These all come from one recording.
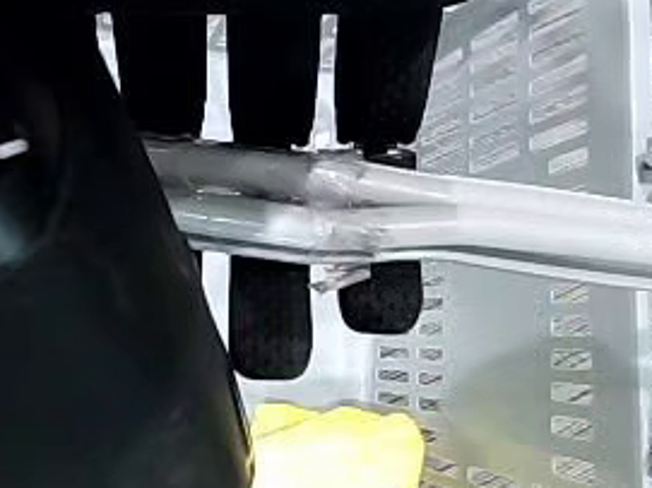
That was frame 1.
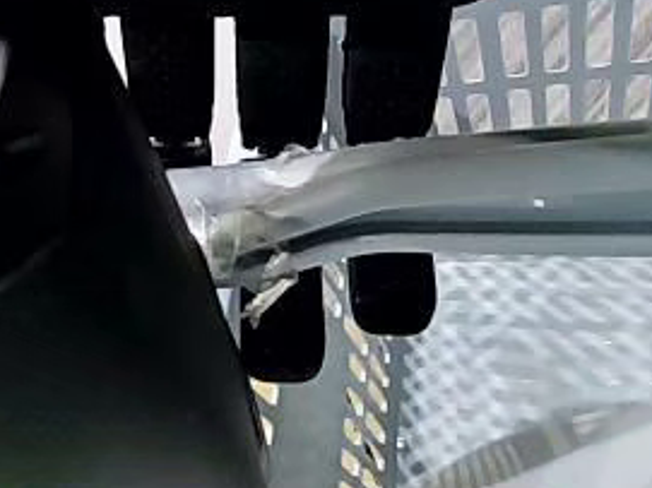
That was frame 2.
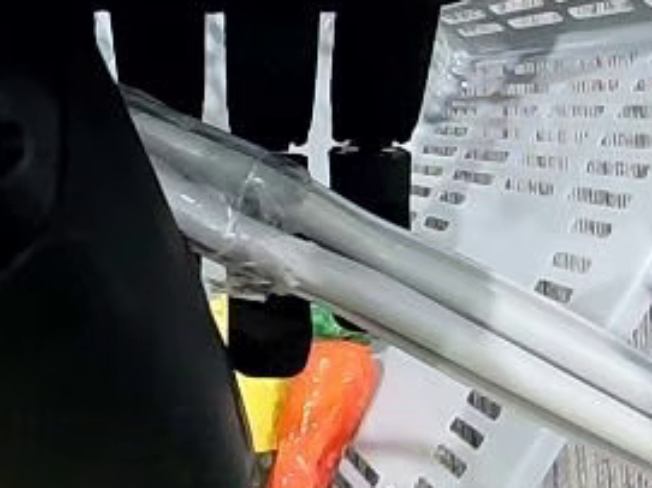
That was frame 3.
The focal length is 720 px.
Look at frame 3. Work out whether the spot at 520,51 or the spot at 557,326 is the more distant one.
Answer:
the spot at 520,51
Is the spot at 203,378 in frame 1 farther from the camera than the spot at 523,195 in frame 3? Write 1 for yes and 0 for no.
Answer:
0
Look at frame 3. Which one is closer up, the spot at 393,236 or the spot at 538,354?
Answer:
the spot at 393,236
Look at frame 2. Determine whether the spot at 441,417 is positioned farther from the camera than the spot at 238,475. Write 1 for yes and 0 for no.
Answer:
1
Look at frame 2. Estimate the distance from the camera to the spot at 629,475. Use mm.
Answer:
101 millimeters
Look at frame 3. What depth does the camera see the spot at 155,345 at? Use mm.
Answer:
60 millimeters
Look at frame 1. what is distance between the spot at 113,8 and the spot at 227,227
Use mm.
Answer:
44 millimeters
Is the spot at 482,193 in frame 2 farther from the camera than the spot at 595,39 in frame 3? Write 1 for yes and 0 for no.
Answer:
0
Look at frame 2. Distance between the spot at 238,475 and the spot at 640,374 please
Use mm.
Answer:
334 millimeters
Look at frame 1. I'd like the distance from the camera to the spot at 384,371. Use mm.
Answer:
435 millimeters
